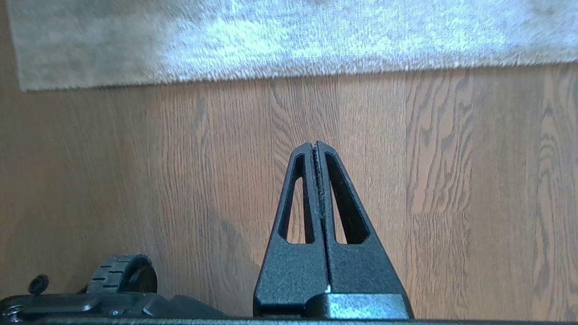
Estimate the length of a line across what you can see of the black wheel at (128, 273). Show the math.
Real span ≈ 10.6 cm
Opposite edges: (93, 274), (155, 273)
Span in pixels = √((155 - 93)² + (274 - 273)²) = 62 px
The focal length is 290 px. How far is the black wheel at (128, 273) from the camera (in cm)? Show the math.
Distance = focal length × real span / span in pixels = 290 × 10.6 / 62 = 49.6 cm
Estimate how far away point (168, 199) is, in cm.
57.4
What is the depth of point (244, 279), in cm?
58.4
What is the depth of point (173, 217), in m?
0.58
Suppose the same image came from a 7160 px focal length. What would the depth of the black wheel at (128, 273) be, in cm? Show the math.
Distance = focal length × real span / span in pixels = 7160 × 10.6 / 62 = 1224.1 cm
